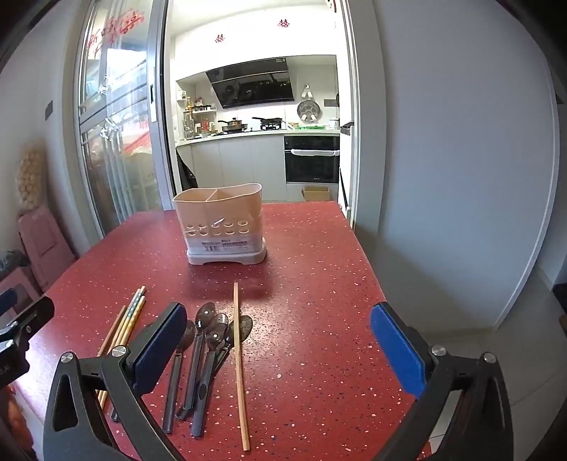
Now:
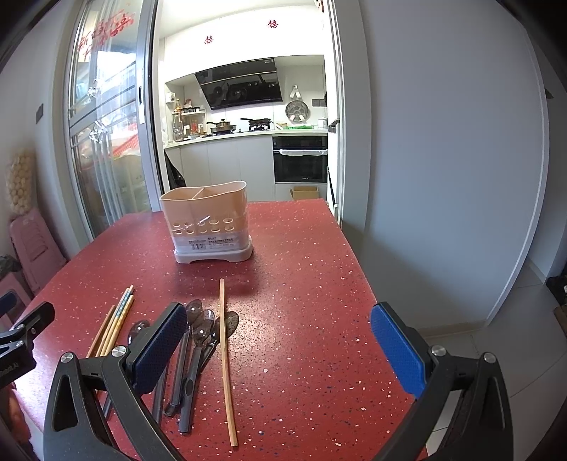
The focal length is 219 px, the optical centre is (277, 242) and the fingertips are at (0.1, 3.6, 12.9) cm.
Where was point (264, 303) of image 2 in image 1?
[279, 308]
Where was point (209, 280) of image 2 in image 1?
[223, 283]
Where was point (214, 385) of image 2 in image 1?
[227, 389]
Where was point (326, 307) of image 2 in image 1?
[340, 313]
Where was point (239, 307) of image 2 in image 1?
[253, 311]
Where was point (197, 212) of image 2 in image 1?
[211, 214]
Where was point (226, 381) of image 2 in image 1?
[240, 386]
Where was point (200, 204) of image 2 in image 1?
[214, 207]
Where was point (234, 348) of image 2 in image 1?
[248, 352]
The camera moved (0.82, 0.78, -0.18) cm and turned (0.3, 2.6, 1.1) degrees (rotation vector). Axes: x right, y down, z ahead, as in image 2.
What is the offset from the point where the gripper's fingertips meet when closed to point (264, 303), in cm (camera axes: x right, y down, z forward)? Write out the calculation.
Same point in image 1: (279, 308)
Lens distortion: small
Corrected for the turn = (279, 308) rotated by (-0.3, -2.6, -1.1) degrees = (270, 309)
Shift in x = 270 - 264 = 6 px, too small to triangulate
Depth by eye: about 30.0 cm
Right of the camera: about -1.8 cm
Down from the camera: about 8.7 cm
Offset = (right, down, depth) - fingertips = (-1.8, 8.7, 30.0) - (0.1, 3.6, 12.9) = (-1.9, 5.1, 17.1) cm
Would closing now pinch that exact spot? no
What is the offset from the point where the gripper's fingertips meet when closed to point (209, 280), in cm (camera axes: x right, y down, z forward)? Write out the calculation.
Same point in image 1: (223, 283)
Lens distortion: small
Corrected for the turn = (223, 283) rotated by (-0.3, -2.6, -1.1) degrees = (213, 286)
Shift in y = 286 - 280 = 6 px, too small to triangulate
Depth by eye: about 34.9 cm
Right of the camera: about -11.3 cm
Down from the camera: about 6.4 cm
Offset = (right, down, depth) - fingertips = (-11.3, 6.4, 34.9) - (0.1, 3.6, 12.9) = (-11.4, 2.8, 22.0) cm
Would closing now pinch that exact spot? no
